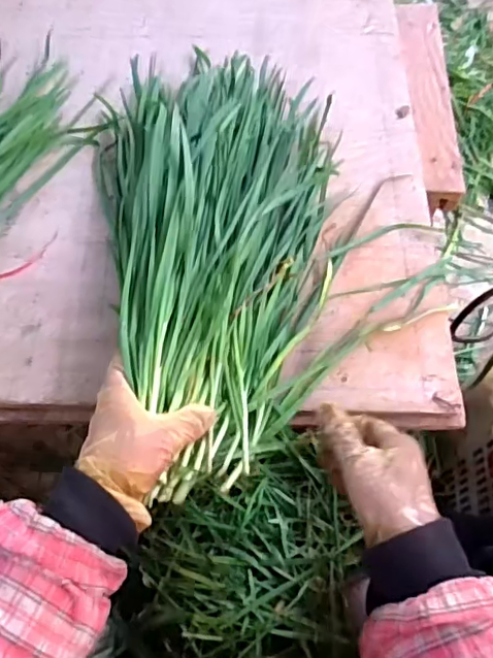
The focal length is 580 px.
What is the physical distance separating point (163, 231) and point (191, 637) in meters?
0.450

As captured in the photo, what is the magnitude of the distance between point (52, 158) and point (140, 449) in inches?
14.45

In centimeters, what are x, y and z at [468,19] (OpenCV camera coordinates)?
(46.9, -65.9, 131.1)

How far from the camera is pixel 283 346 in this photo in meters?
0.509

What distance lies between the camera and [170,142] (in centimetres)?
54.1

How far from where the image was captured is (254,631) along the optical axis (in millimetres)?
635

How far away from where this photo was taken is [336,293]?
1.794ft

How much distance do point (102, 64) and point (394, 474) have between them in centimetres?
55.3

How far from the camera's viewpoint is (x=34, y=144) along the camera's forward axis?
60.4cm

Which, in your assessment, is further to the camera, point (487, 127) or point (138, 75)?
point (487, 127)

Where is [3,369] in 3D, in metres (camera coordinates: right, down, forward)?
(-0.211, 0.036, 0.489)

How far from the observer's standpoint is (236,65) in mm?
671

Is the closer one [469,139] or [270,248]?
[270,248]

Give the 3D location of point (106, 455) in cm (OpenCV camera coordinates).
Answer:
(-9.0, 8.2, 36.7)

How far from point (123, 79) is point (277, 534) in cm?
55.7

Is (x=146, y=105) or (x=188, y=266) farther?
(x=146, y=105)

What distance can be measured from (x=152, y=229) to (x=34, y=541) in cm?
27.2

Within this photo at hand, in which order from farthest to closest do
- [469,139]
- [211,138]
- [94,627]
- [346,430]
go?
[469,139] > [211,138] > [346,430] > [94,627]

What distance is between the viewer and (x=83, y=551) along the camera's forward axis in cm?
32.8

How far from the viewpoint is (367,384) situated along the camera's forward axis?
506 mm

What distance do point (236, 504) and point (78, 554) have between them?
411mm

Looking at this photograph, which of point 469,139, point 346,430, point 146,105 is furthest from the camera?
point 469,139

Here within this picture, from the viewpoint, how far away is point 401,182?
60.8 cm
